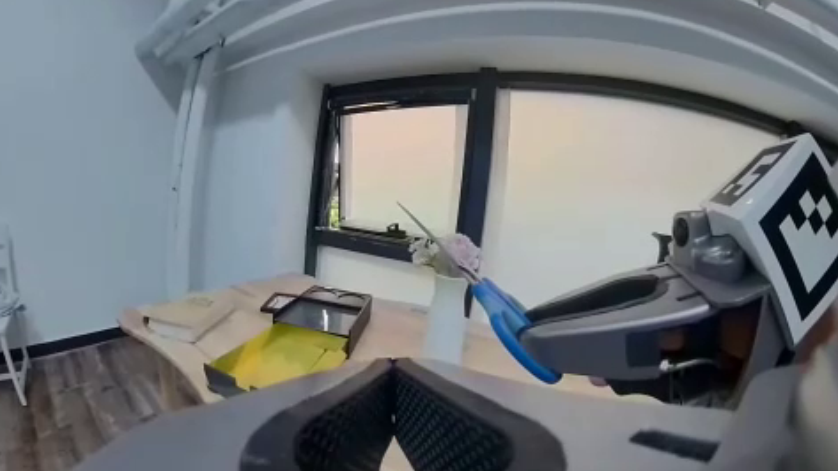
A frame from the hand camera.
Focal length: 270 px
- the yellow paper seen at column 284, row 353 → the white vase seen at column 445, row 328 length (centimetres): 37.3
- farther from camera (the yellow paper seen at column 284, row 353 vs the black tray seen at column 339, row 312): black tray
